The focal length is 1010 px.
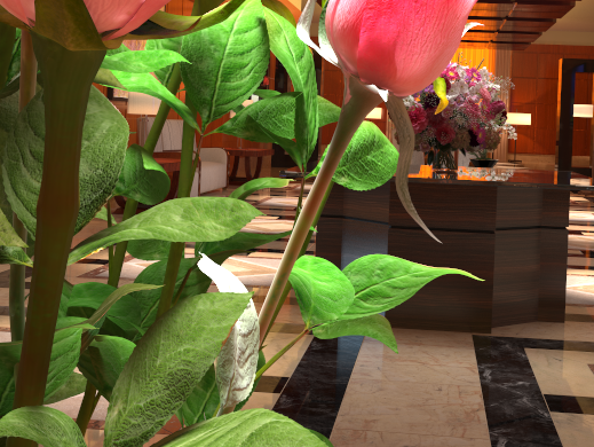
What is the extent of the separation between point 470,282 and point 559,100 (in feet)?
54.2

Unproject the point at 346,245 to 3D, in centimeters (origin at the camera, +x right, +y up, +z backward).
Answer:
(26, -11, -538)

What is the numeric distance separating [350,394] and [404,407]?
23 cm

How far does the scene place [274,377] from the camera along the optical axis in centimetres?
398

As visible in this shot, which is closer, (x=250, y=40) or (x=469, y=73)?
(x=250, y=40)

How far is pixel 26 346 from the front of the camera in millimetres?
231

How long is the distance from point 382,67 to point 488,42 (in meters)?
27.2

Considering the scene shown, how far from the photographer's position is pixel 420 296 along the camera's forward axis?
4.97 m

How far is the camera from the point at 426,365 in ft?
14.0

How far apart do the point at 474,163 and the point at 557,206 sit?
19.7 feet

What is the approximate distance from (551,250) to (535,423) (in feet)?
6.30

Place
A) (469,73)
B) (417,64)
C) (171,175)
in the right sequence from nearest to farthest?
1. (417,64)
2. (469,73)
3. (171,175)

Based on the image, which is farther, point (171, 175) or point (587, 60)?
point (587, 60)

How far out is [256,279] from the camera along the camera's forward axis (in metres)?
6.37

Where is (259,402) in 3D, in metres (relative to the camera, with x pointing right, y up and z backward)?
(-0.13, -0.62, -3.63)

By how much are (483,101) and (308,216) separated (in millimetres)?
5218

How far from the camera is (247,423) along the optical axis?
0.24 m

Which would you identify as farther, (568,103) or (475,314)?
(568,103)

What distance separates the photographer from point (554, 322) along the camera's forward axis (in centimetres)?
529

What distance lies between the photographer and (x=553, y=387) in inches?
156

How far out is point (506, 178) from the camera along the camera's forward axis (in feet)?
16.6

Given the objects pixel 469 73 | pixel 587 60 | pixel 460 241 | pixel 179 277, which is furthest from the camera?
pixel 587 60

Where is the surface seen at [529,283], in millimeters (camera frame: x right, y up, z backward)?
(1199, -308, -5239)
